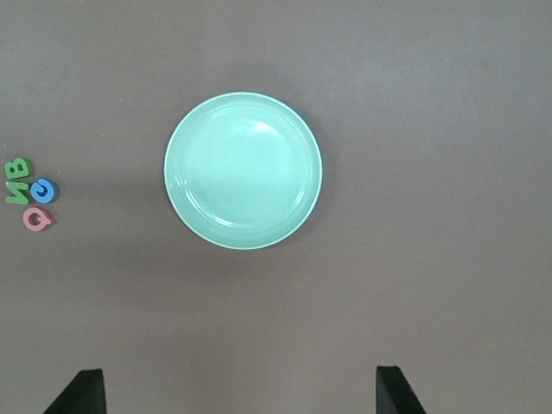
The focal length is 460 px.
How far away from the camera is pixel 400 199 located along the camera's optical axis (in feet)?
1.961

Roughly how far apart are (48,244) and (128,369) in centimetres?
21.2

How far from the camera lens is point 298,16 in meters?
0.563

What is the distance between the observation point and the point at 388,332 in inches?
24.84

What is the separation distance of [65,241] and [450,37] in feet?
1.863

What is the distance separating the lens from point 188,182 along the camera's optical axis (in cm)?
59.7

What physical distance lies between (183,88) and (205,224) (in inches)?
6.99

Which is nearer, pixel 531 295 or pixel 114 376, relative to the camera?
pixel 531 295

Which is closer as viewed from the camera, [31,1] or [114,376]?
[31,1]

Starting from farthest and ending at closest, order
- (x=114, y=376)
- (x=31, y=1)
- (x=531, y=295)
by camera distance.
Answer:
(x=114, y=376) > (x=531, y=295) > (x=31, y=1)

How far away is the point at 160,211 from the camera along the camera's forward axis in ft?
2.017

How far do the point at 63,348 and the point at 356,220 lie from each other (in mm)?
458

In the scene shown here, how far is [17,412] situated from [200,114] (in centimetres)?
53.0

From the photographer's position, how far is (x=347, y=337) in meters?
0.635

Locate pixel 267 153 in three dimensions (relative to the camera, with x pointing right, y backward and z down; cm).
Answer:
(-1.1, -59.2, -6.9)

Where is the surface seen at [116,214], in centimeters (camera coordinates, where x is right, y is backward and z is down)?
(-21.5, -61.8, 1.0)

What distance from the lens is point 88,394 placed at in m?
0.134

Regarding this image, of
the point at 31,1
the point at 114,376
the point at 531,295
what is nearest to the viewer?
the point at 31,1

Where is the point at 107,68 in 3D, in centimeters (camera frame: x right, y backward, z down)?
(-21.6, -58.4, -17.8)

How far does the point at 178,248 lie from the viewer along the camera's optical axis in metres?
0.623

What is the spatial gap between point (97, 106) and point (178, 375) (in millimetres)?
390

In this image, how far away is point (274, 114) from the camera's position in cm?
57.7
